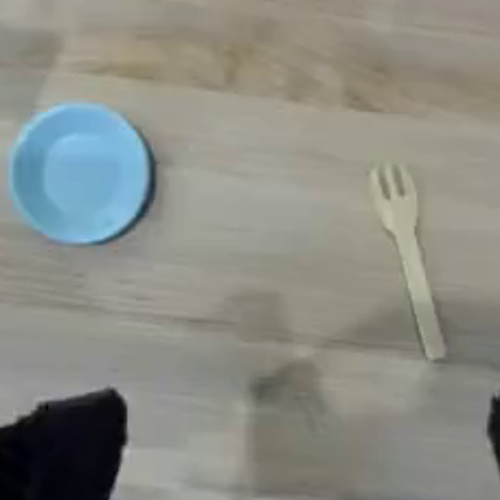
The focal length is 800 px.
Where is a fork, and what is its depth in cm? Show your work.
Pixel: (393, 187)
Opposite edges: (384, 166), (445, 347)
Size in pixels = sqrt((445 - 384)^2 + (347 - 166)^2) = 191 px
Real size: about 10.9 cm
Distance from the camera = focal length * real size / size in pixels = 800 * 10.9 / 191 = 45.7 cm
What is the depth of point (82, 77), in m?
0.460
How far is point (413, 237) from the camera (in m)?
0.456
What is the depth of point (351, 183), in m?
0.461
